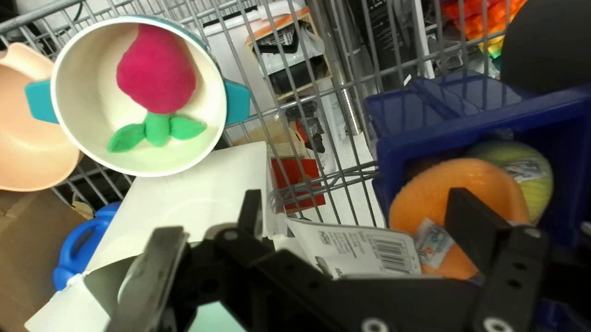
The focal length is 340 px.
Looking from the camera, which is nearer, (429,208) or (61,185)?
(429,208)

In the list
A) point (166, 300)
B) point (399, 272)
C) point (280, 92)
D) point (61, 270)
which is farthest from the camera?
point (280, 92)

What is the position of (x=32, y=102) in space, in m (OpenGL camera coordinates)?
(-0.192, 0.046, -0.248)

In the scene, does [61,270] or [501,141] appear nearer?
[501,141]

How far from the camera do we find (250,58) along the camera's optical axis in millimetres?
684

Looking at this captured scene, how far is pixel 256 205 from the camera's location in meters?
0.14

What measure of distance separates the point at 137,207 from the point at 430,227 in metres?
0.24

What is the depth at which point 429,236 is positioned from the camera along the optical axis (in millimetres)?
174

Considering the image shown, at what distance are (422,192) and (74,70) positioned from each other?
10.17 inches

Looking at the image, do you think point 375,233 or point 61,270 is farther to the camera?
point 61,270

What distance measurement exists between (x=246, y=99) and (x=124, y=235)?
144 mm

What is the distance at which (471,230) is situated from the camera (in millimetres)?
134

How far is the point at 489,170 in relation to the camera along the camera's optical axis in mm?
180

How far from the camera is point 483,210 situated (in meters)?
0.13

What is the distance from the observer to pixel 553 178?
0.23m

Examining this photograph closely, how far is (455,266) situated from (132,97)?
0.26 meters

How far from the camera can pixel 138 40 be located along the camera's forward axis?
259mm

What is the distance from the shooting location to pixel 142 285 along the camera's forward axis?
0.288 ft

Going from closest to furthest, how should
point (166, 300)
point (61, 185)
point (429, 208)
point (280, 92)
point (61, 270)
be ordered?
point (166, 300), point (429, 208), point (61, 270), point (61, 185), point (280, 92)

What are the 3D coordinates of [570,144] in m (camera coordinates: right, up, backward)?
(0.174, 0.014, -0.214)

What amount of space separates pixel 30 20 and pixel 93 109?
0.315 ft

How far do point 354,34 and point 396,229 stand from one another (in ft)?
2.32

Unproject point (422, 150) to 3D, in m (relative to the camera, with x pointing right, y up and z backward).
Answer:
(0.078, 0.009, -0.206)
